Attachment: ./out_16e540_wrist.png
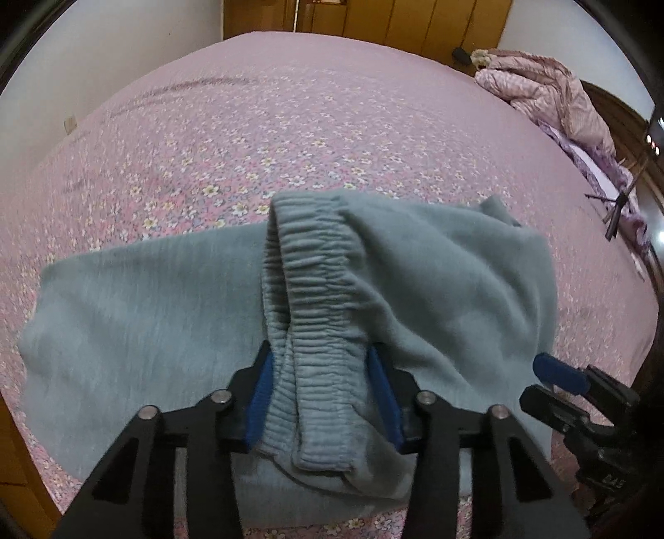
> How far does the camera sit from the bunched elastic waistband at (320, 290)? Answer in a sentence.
From the viewpoint of this photo, the bunched elastic waistband at (320, 290) is 4.2 inches away.
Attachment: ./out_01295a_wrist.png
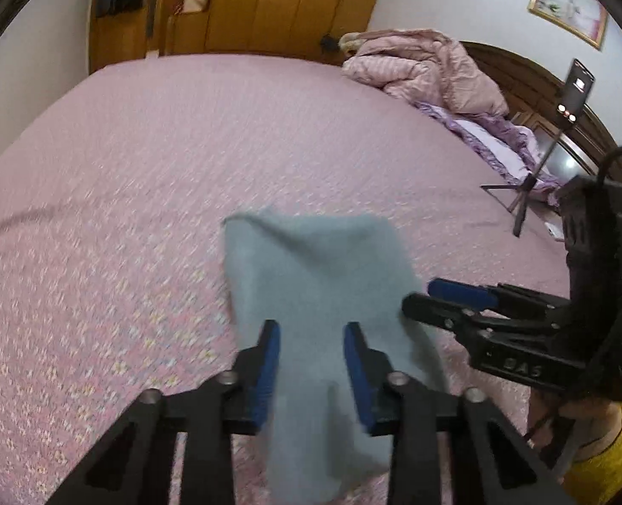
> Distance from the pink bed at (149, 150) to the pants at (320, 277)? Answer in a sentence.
Going straight from the pants at (320, 277) to the pink bed at (149, 150) covers 13.2 inches.
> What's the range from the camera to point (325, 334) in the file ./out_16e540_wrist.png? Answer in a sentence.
The estimated depth of point (325, 334) in the file ./out_16e540_wrist.png from the camera is 4.2 inches.
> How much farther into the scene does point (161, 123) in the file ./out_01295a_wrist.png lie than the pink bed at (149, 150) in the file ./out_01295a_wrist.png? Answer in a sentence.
The additional distance from the camera to point (161, 123) in the file ./out_01295a_wrist.png, beyond the pink bed at (149, 150) in the file ./out_01295a_wrist.png, is 2.3 inches.
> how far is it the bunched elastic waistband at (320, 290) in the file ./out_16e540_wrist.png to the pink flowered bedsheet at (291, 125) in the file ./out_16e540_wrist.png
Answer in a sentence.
The bunched elastic waistband at (320, 290) in the file ./out_16e540_wrist.png and the pink flowered bedsheet at (291, 125) in the file ./out_16e540_wrist.png sit about 8.5 inches from each other.
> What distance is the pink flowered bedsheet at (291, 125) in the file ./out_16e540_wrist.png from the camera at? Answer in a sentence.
In camera coordinates, the pink flowered bedsheet at (291, 125) in the file ./out_16e540_wrist.png has a depth of 9.2 inches.
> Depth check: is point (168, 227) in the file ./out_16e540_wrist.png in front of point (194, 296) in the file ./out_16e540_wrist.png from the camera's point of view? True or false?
false
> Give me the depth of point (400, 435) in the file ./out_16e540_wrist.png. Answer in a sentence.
The camera depth at point (400, 435) in the file ./out_16e540_wrist.png is 2.5 inches.
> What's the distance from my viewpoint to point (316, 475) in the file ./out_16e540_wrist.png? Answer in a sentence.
Point (316, 475) in the file ./out_16e540_wrist.png is at a depth of 3.7 inches.
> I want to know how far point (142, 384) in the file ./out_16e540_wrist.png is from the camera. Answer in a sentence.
The distance between the lens and point (142, 384) in the file ./out_16e540_wrist.png is 4.1 inches.
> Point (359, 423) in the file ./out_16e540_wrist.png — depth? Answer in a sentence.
Looking through the camera, point (359, 423) in the file ./out_16e540_wrist.png is about 4.0 inches away.
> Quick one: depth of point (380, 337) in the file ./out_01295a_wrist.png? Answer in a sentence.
From where the picture was taken, point (380, 337) in the file ./out_01295a_wrist.png is about 7.9 inches away.
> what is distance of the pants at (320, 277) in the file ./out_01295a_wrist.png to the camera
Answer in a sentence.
The camera depth at the pants at (320, 277) in the file ./out_01295a_wrist.png is 8.4 inches.
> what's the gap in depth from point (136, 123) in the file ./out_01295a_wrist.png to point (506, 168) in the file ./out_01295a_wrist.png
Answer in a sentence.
The difference in camera distance, point (506, 168) in the file ./out_01295a_wrist.png minus point (136, 123) in the file ./out_01295a_wrist.png, is 14.3 inches.
